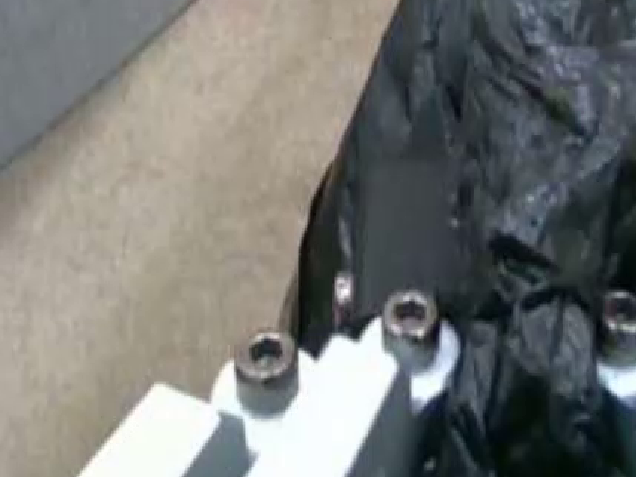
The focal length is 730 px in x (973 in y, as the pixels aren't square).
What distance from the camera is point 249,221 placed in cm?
59.2

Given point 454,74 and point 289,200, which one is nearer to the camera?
point 454,74

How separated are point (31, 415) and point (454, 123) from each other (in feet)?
1.556

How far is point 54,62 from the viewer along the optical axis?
23.74 inches

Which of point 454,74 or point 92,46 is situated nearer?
point 454,74

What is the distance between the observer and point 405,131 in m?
0.114

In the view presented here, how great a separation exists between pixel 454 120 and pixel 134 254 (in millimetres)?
497

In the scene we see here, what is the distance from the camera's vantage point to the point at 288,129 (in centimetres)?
63.4

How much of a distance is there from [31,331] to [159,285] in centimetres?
9.0

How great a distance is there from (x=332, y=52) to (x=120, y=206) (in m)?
0.218

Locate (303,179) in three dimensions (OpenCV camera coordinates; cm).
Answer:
(-1.0, -3.8, 60.8)

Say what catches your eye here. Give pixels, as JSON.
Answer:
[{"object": "black liner", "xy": [537, 102]}]

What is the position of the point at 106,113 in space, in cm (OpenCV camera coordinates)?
(-18.0, -8.2, 64.3)

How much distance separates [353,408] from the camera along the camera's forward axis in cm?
8.2

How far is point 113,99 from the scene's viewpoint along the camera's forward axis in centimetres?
65.0

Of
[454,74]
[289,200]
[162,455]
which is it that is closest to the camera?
[162,455]

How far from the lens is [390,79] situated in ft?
0.397

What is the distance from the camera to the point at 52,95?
618mm
